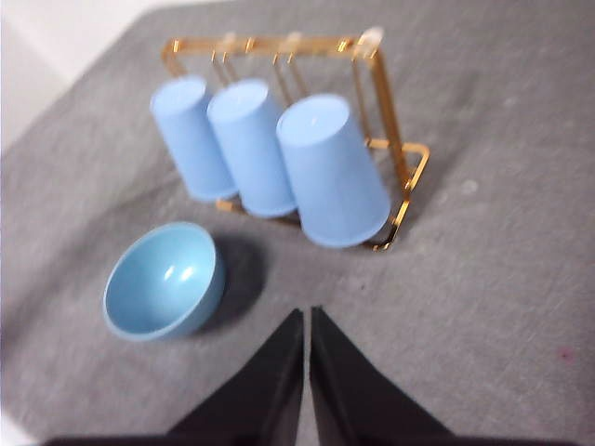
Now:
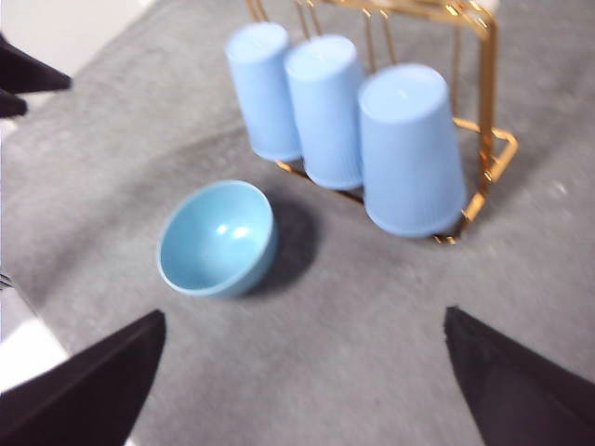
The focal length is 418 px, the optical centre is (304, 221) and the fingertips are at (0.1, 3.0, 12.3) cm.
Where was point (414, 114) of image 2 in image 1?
[325, 135]
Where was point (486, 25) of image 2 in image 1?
[372, 55]
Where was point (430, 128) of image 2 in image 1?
[341, 146]
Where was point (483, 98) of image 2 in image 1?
[385, 116]
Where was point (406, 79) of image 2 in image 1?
[315, 107]
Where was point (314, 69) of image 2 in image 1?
[233, 110]
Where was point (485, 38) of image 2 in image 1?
[374, 65]
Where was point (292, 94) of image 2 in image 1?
[218, 136]
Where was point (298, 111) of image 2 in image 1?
[226, 150]
